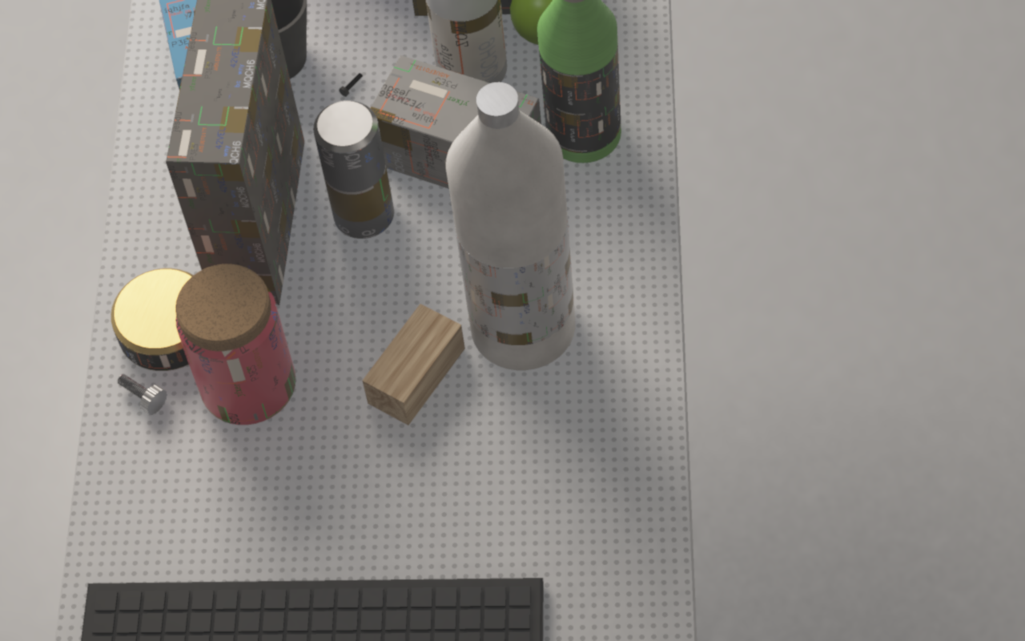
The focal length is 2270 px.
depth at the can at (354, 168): 186 cm.
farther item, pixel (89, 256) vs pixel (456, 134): Pixel (89, 256).
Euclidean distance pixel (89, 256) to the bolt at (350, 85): 94 cm.
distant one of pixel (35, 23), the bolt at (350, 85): Pixel (35, 23).
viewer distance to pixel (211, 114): 177 cm.
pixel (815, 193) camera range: 285 cm.
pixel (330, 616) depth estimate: 175 cm.
